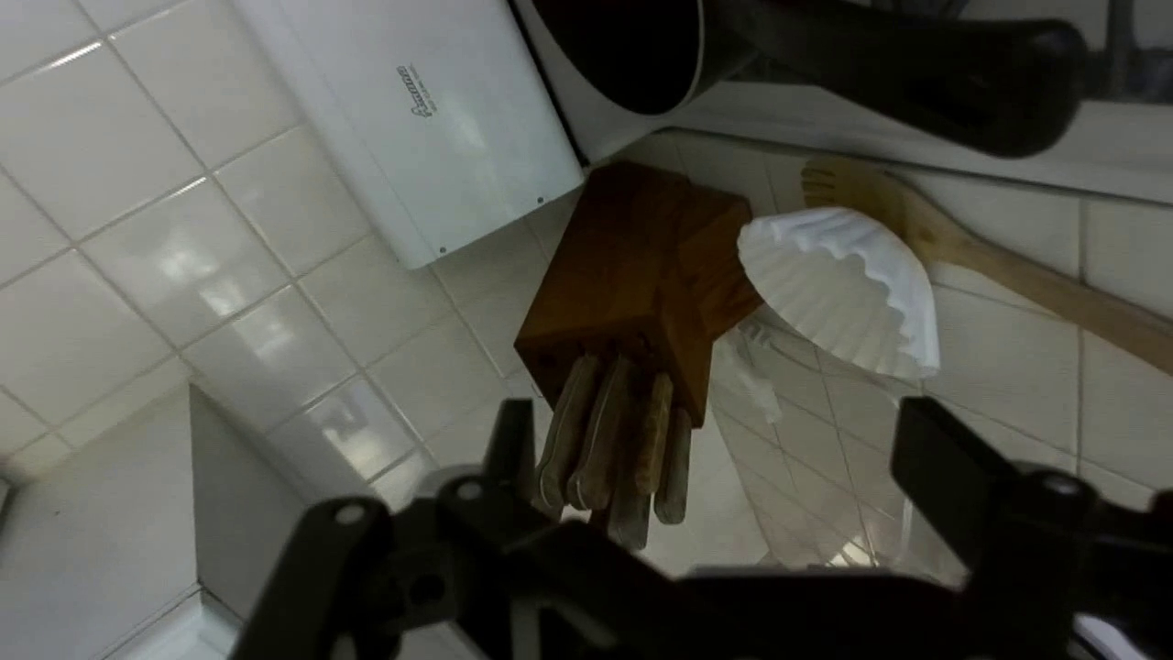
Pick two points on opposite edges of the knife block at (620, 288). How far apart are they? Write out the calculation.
Actual size ≈ 16.0 cm
Opposite edges: (552, 257), (720, 333)
Size in the image = √((720 − 552)² + (333 − 257)²) = 184 px
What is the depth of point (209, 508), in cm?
45.0
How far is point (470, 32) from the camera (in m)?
0.496
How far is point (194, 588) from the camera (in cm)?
36.6
